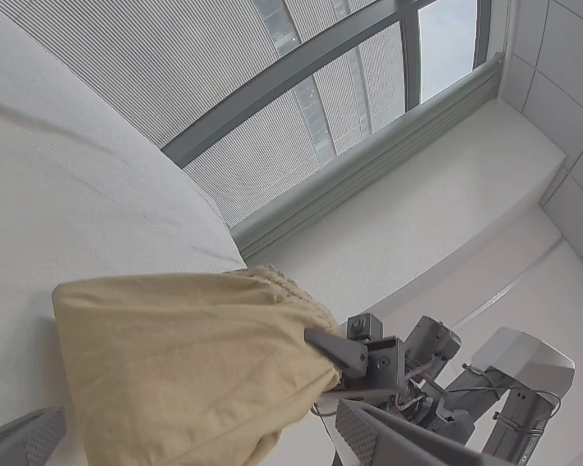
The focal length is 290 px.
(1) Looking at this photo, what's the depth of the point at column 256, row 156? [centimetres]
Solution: 170.4 cm
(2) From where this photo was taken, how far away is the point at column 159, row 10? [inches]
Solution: 36.9 in
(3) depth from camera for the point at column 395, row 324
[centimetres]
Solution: 252.3 cm
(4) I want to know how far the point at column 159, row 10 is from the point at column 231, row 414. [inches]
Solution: 53.3 in
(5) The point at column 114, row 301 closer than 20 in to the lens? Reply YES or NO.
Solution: YES
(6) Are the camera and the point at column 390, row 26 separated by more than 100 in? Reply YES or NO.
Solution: NO
